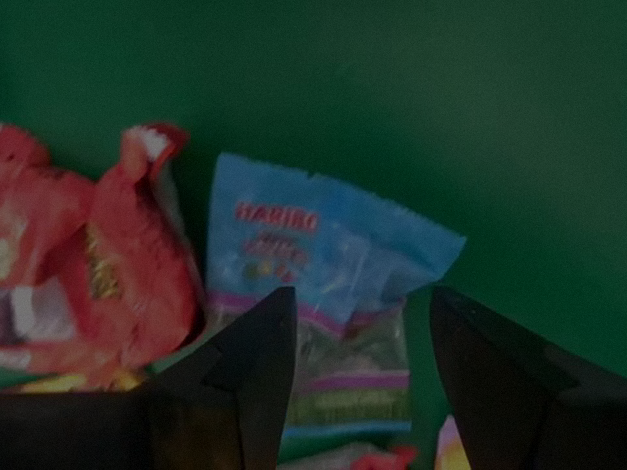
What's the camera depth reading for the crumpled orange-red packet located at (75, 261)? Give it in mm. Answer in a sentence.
The crumpled orange-red packet located at (75, 261) lies at roughly 133 millimetres from the camera.
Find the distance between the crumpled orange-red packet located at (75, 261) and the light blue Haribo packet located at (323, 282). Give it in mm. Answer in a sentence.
The direct distance between the crumpled orange-red packet located at (75, 261) and the light blue Haribo packet located at (323, 282) works out to 77 millimetres.
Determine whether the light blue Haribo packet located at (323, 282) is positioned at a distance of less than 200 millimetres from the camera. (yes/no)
yes
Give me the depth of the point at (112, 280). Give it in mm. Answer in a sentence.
The picture puts the point at (112, 280) at a depth of 131 millimetres.
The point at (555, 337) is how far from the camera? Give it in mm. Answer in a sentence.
In this image, the depth of the point at (555, 337) is roughly 133 millimetres.
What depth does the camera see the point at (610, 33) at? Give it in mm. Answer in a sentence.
The range from the camera to the point at (610, 33) is 112 millimetres.
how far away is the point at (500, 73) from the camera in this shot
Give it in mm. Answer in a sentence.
Relative to the camera, the point at (500, 73) sits at a depth of 118 millimetres.
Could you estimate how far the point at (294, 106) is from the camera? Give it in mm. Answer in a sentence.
The z-distance from the camera to the point at (294, 106) is 129 millimetres.
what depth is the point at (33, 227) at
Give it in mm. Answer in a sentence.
From where the picture was taken, the point at (33, 227) is about 130 millimetres away.
